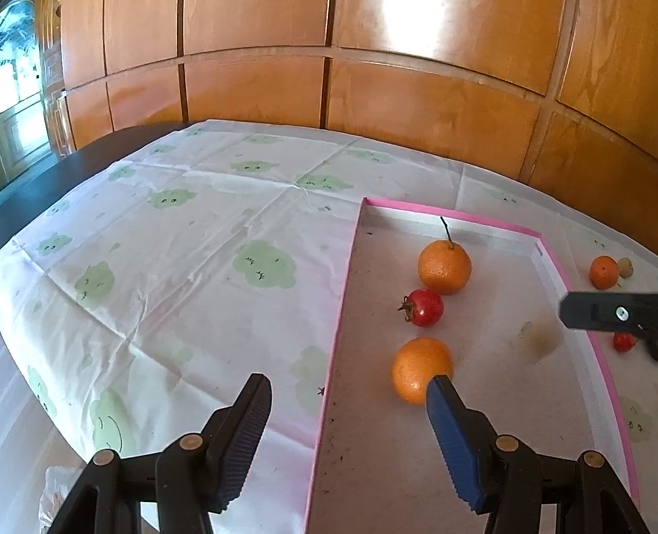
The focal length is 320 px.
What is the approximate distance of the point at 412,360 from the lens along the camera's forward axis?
0.493ft

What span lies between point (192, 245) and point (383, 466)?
0.774 feet

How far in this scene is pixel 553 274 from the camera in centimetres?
22.9

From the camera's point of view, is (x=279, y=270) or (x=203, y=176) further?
(x=203, y=176)

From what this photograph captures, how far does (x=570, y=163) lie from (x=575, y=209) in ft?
0.29

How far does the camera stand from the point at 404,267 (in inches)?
9.85

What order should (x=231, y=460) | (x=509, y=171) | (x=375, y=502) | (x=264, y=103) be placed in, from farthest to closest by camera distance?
1. (x=264, y=103)
2. (x=509, y=171)
3. (x=375, y=502)
4. (x=231, y=460)

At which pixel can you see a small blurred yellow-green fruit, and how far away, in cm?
[539, 337], 19.8 cm

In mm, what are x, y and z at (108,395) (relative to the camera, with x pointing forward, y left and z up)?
(153, 142, -77)

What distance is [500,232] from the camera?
0.897 feet

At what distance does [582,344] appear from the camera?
0.569ft

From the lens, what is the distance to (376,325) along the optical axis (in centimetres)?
20.3

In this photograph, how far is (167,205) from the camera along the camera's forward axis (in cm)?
32.7

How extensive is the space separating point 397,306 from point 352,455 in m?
0.11

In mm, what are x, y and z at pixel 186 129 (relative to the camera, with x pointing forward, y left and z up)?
(575, 302, 295)

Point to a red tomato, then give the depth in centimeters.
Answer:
(423, 306), 19.1 centimeters

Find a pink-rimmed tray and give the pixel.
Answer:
(350, 292)

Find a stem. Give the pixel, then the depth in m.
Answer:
(447, 231), 0.282 m

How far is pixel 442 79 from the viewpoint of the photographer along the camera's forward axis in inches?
16.72

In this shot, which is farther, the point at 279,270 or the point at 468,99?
the point at 468,99

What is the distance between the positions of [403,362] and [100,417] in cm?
18.8
